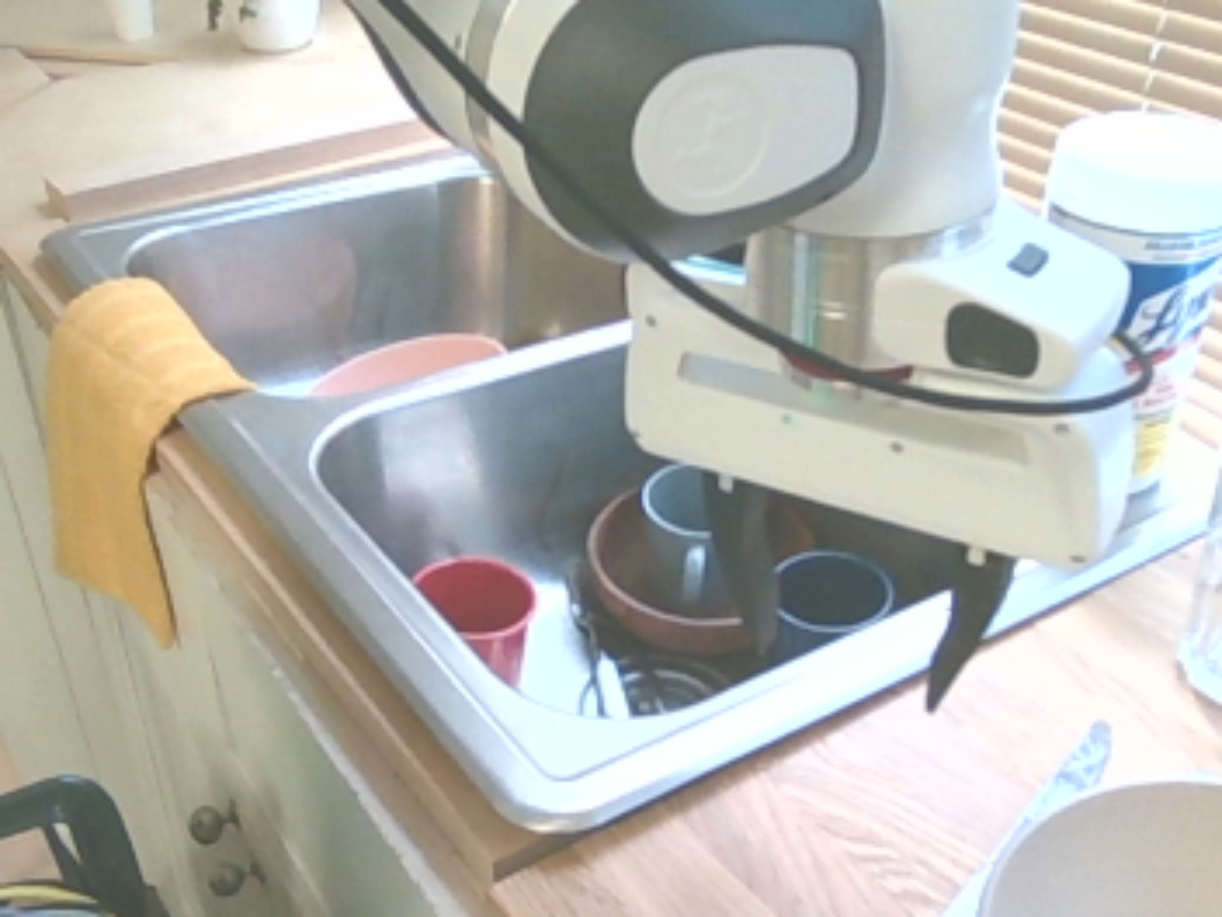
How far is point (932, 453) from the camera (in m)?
0.492
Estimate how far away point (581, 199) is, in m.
0.381
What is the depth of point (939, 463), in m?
0.493
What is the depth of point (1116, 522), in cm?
46.6
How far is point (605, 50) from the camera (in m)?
0.359
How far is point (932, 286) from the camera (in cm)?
43.7
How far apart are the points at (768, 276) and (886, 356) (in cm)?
4.9
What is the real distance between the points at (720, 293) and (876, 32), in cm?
15.3
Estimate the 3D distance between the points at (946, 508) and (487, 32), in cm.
23.3
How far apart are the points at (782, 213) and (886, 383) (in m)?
0.102
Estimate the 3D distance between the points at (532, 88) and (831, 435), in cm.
19.5
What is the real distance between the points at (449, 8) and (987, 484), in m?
0.241
